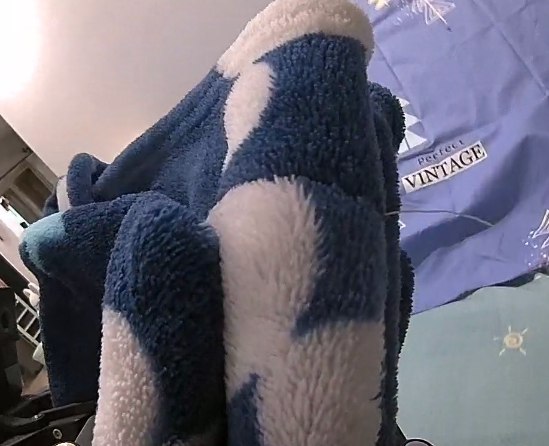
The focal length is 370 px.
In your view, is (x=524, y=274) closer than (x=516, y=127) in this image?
Yes

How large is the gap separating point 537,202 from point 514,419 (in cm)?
35.8

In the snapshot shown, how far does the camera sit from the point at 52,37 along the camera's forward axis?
3.974 feet

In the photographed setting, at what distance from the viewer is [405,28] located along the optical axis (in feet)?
2.324

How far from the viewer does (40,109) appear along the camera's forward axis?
1.490m

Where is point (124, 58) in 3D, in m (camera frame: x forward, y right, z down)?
(1.200, -0.536, -0.637)

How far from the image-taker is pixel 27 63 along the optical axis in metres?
1.330

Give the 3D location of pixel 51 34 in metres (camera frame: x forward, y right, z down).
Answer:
(1.202, -0.895, -0.851)

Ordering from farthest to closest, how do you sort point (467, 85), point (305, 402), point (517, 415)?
point (467, 85), point (517, 415), point (305, 402)

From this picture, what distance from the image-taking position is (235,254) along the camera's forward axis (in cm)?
5.2

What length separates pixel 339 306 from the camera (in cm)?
4.7

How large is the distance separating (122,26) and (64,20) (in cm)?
31.2

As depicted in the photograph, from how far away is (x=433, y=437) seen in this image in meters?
0.280

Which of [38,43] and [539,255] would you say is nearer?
[539,255]

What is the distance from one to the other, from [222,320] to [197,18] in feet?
4.004

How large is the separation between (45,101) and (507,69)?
178.4 centimetres

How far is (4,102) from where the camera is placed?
1.542m

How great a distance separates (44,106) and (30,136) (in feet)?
0.924

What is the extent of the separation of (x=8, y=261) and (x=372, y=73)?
11.700 ft

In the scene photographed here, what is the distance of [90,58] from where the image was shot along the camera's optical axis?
4.069ft

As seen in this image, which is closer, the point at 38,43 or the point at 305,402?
the point at 305,402

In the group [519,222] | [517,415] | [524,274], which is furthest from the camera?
[519,222]

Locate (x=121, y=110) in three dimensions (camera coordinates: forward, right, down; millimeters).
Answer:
(1349, -597, -473)
